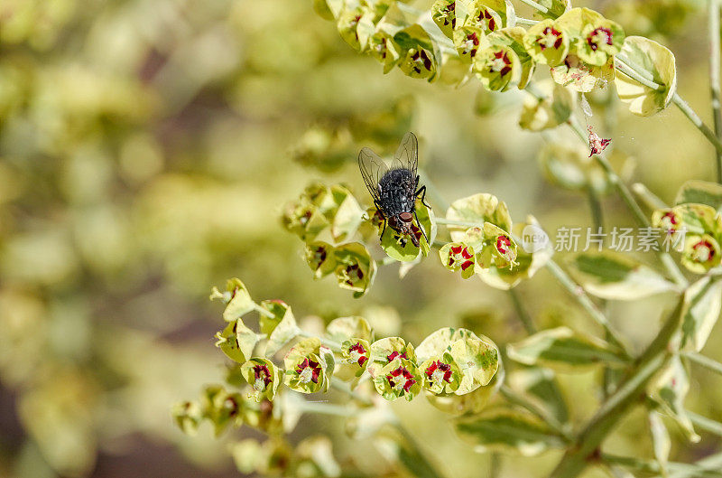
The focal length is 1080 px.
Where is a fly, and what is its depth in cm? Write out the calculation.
Pixel: (395, 187)
Opposite edges: (403, 135), (417, 247)
Apparent span = √((417 - 403)² + (247 - 135)²) = 113 px
Physical span ≈ 1.3 cm
Depth = focal length · physical span / apparent span = 1080 · 1.3 / 113 = 12.4 cm
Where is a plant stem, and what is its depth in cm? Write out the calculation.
Pixel: (620, 400)
Opposite edges: (562, 476), (683, 301)
Apparent span = √((683 - 562)² + (476 - 301)²) = 213 px
Physical span ≈ 2.4 cm
Depth = focal length · physical span / apparent span = 1080 · 2.4 / 213 = 12.2 cm
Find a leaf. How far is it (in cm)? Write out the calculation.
Pixel: (563, 351)
Opposite edges: (506, 348), (618, 354)
Apparent span = √((618 - 506)² + (354 - 348)²) = 112 px
Physical span ≈ 1.3 cm
Depth = focal length · physical span / apparent span = 1080 · 1.3 / 112 = 12.5 cm
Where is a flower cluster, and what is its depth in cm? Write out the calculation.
Pixel: (331, 360)
Opposite edges: (177, 406), (496, 360)
Apparent span = √((496 - 177)² + (406 - 360)²) = 322 px
Physical span ≈ 3.1 cm
Depth = focal length · physical span / apparent span = 1080 · 3.1 / 322 = 10.4 cm
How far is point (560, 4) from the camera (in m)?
0.10
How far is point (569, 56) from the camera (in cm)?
9.9
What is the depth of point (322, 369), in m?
0.10
